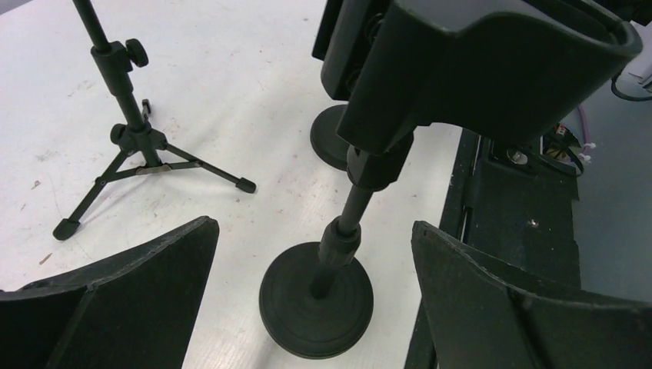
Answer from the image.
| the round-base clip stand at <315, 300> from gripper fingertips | 18.4 cm |
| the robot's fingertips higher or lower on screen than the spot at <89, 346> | higher |
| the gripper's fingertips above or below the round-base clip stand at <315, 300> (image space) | above |
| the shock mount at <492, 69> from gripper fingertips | 9.4 cm |
